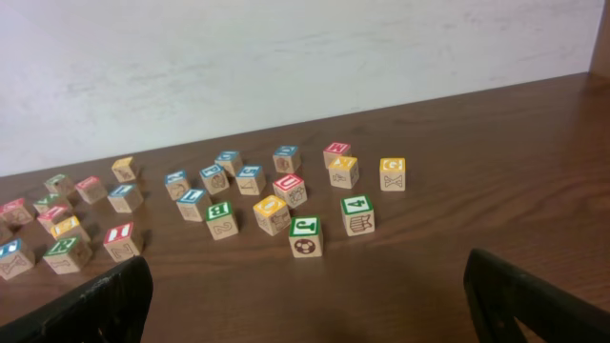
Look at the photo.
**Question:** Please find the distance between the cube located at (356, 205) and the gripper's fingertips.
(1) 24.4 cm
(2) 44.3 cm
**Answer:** (1) 24.4 cm

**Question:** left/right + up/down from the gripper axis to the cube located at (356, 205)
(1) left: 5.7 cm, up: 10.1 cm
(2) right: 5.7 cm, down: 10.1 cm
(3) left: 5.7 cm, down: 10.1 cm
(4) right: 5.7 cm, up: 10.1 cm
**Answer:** (2) right: 5.7 cm, down: 10.1 cm

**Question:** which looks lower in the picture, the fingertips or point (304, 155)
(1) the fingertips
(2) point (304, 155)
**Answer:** (1) the fingertips

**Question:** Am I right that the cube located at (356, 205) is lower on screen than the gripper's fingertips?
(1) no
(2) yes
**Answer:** (1) no

